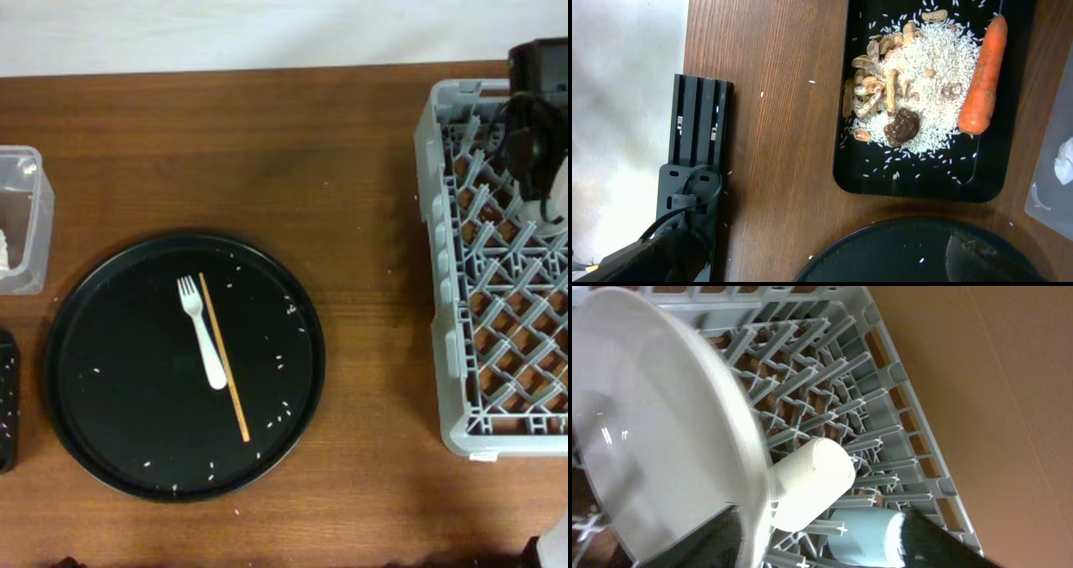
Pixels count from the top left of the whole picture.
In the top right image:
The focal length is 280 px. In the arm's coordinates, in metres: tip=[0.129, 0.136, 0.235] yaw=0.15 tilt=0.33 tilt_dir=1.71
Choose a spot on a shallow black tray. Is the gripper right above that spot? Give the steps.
Shallow black tray: pixel (925, 181)
Going straight down, the gripper lands at: (810, 151)
Error right in the picture ≈ 0.139 m
Error up in the picture ≈ -0.034 m
Picture right, in the arm's axes = (cos(yaw), sin(yaw)) = (cos(0.15), sin(0.15)) = (0.989, 0.149)
Picture up, in the arm's axes = (-sin(yaw), cos(yaw)) = (-0.149, 0.989)
Move = error right × picture right + error up × picture up = 0.139 × (0.989, 0.149) + (-0.034) × (-0.149, 0.989) = (0.143, -0.013) m
New position = tip + move = (0.129, 0.136) + (0.143, -0.013) = (0.272, 0.123) m
Length of the move = √(0.143² + (-0.013)²) = 0.144 m
Lined up (within 0.02 m)? 0.144 ≥ 0.02, so no
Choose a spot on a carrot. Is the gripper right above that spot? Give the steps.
Carrot: pixel (981, 76)
Going straight down, the gripper lands at: (810, 151)
Error right in the picture ≈ 0.186 m
Error up in the picture ≈ 0.088 m
Picture right, in the arm's axes = (cos(yaw), sin(yaw)) = (cos(0.15), sin(0.15)) = (0.989, 0.149)
Picture up, in the arm's axes = (-sin(yaw), cos(yaw)) = (-0.149, 0.989)
Move = error right × picture right + error up × picture up = 0.186 × (0.989, 0.149) + 0.088 × (-0.149, 0.989) = (0.171, 0.115) m
New position = tip + move = (0.129, 0.136) + (0.171, 0.115) = (0.300, 0.251) m
Length of the move = √(0.171² + 0.115²) = 0.206 m
Lined up (within 0.02 m)? 0.206 ≥ 0.02, so no
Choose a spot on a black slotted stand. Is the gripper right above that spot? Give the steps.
Black slotted stand: pixel (694, 142)
Going straight down, the gripper lands at: (810, 151)
Error right in the picture ≈ -0.133 m
Error up in the picture ≈ 0.012 m
Picture right, in the arm's axes = (cos(yaw), sin(yaw)) = (cos(0.15), sin(0.15)) = (0.989, 0.149)
Picture up, in the arm's axes = (-sin(yaw), cos(yaw)) = (-0.149, 0.989)
Move = error right × picture right + error up × picture up = -0.133 × (0.989, 0.149) + 0.012 × (-0.149, 0.989) = (-0.133, -0.008) m
New position = tip + move = (0.129, 0.136) + (-0.133, -0.008) = (-0.004, 0.128) m
Length of the move = √((-0.133)² + (-0.008)²) = 0.133 m
Lined up (within 0.02 m)? 0.133 ≥ 0.02, so no
